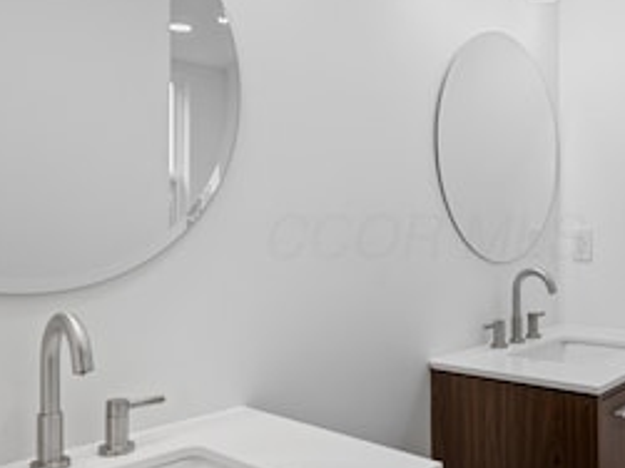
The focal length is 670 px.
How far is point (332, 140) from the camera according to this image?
5.52ft

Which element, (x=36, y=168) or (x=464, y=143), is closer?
(x=36, y=168)

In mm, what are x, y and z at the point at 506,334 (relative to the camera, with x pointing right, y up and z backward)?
(675, -344, -2188)

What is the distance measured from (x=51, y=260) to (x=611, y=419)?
1.30 meters

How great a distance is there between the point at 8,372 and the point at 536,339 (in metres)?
1.62

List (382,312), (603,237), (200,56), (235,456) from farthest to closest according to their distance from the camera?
(603,237), (382,312), (200,56), (235,456)

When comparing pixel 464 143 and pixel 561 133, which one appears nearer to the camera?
pixel 464 143

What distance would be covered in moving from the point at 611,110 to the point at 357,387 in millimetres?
1475

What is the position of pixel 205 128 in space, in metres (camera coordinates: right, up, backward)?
(-0.20, 0.22, -1.43)

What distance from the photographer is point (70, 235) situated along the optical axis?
4.13 ft

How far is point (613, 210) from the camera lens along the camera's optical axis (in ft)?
7.72

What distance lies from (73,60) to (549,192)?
1.76 meters

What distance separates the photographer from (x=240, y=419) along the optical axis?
55.4 inches

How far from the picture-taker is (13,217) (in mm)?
1204

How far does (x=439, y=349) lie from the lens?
1.97 metres

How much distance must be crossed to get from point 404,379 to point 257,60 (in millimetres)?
936

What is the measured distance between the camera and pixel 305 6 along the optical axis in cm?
163

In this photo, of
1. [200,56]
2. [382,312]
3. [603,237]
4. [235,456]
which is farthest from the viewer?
[603,237]

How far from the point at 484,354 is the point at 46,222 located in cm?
128

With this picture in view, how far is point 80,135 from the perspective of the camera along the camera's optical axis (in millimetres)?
1284

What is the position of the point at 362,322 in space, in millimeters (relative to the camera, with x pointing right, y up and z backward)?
(146, -231, -1745)

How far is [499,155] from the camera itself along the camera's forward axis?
2190 millimetres

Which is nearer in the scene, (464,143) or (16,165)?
(16,165)
